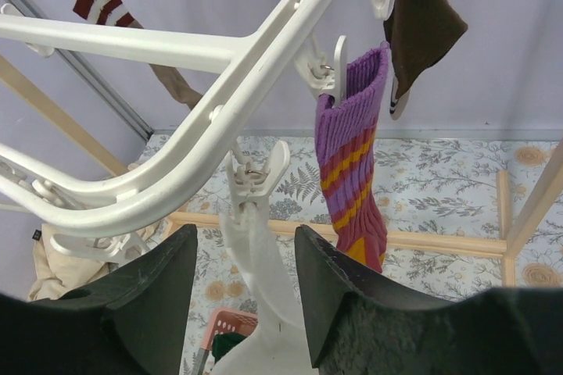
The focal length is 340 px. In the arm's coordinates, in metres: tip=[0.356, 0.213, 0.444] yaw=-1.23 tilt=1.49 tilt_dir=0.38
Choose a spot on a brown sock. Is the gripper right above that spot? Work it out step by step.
Brown sock: at (421, 32)
Where the gripper would land: (245, 232)
Offset right in the picture ≈ 0.128 m
Offset up in the picture ≈ 0.203 m
Picture right, in the arm's axes = (cos(yaw), sin(yaw)) = (cos(-1.23), sin(-1.23)) = (0.334, -0.942)
Picture up, in the arm's axes = (-sin(yaw), cos(yaw)) = (0.942, 0.334)
Move = offset right × picture right + offset up × picture up = 0.128 × (0.334, -0.942) + 0.203 × (0.942, 0.334) = (0.234, -0.053) m
Target = tip + move = (0.356, 0.213) + (0.234, -0.053) = (0.590, 0.160) m
Distance to move = √(0.234² + (-0.053)²) = 0.240 m
Lined up (within 0.02 m)? 0.240 ≥ 0.02, so no
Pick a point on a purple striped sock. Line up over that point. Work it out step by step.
Purple striped sock: at (350, 173)
Where the gripper would land: (245, 232)
Offset right in the picture ≈ 0.047 m
Offset up in the picture ≈ 0.064 m
Picture right, in the arm's axes = (cos(yaw), sin(yaw)) = (cos(-1.23), sin(-1.23)) = (0.334, -0.942)
Picture up, in the arm's axes = (-sin(yaw), cos(yaw)) = (0.942, 0.334)
Move = offset right × picture right + offset up × picture up = 0.047 × (0.334, -0.942) + 0.064 × (0.942, 0.334) = (0.076, -0.023) m
Target = tip + move = (0.356, 0.213) + (0.076, -0.023) = (0.432, 0.190) m
Distance to move = √(0.076² + (-0.023)²) = 0.079 m
Lined up before the move (within 0.02 m)? 0.079 ≥ 0.02, so no
